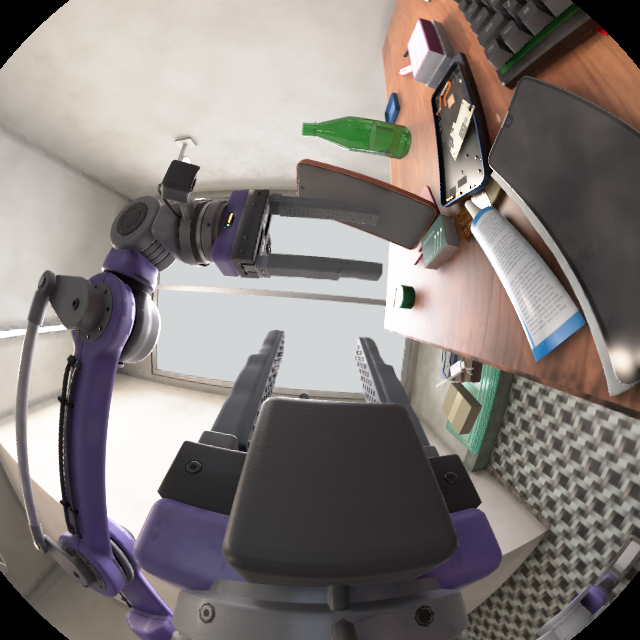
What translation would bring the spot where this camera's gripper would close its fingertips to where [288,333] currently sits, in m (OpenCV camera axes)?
(-0.217, 0.076, 1.505)

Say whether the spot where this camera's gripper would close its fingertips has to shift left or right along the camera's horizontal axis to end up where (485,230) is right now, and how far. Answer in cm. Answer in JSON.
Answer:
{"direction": "right", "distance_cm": 11.2}

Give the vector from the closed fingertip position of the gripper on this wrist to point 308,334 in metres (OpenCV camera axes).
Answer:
(-0.079, 0.082, 1.509)

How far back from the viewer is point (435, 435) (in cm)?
123.7

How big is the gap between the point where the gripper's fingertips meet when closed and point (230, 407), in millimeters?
91

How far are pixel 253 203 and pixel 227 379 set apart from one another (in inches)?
66.51

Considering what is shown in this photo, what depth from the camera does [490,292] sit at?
5.96 inches

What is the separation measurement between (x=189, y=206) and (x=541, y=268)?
24.9 centimetres

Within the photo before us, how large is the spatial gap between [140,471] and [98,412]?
89.0cm

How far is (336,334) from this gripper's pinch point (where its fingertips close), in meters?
1.520

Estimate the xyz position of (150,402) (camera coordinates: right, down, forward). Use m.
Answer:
(-1.108, 0.539, 1.272)

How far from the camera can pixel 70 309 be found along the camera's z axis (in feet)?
0.432

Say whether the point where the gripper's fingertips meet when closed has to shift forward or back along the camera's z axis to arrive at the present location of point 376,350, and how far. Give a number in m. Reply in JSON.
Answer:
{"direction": "back", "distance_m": 0.020}

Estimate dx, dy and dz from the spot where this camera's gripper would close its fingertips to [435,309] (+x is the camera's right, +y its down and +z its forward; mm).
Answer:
(123, -28, 75)

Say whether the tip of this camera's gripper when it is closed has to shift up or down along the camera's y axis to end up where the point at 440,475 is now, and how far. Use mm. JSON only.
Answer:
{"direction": "down", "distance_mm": 25}

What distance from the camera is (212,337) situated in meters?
1.660

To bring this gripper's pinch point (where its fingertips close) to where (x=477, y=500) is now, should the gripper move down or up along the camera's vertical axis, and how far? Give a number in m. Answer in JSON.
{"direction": "down", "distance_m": 0.029}

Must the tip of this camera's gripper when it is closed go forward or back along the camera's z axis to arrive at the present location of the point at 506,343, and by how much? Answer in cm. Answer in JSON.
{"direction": "back", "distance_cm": 3.7}

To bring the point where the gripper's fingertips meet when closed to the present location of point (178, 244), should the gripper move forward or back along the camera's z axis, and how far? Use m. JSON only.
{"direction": "forward", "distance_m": 0.027}

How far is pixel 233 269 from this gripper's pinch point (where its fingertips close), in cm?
10.8
